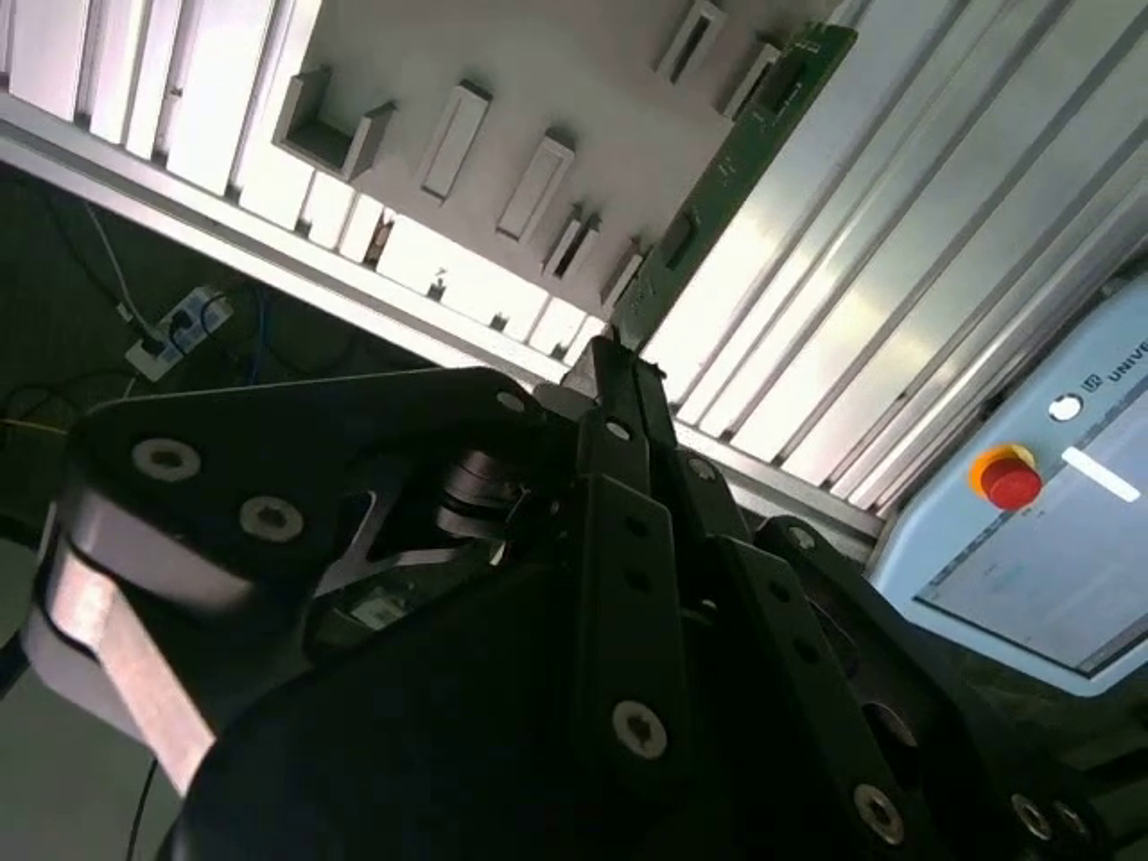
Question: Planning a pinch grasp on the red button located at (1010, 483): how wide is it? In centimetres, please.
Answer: Just about 2.9 cm.

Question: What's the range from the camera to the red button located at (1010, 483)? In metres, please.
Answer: 0.399 m, roughly.

